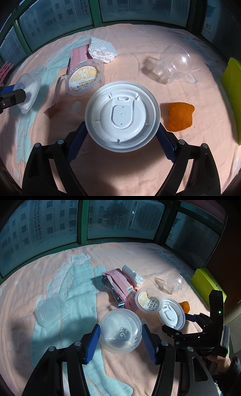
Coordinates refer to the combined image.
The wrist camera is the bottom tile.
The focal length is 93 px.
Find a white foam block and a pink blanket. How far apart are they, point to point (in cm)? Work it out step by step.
White foam block: pixel (132, 275), depth ~ 22.4 cm
Pink blanket: pixel (135, 260), depth ~ 36.2 cm
Difference across the image ~ 11.6 cm
Depth difference = 36.2 - 22.4 = 13.8 cm
Straight-line distance = sqrt(difference across the image**2 + depth difference**2) = sqrt(11.6**2 + 13.8**2) = 18.0 cm
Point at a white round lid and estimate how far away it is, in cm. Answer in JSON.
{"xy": [171, 316], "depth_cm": 21.1}
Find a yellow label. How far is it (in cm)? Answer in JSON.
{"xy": [149, 301], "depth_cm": 21.1}
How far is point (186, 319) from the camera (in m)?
0.210
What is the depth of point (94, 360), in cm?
14.5
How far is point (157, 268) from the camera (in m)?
0.361
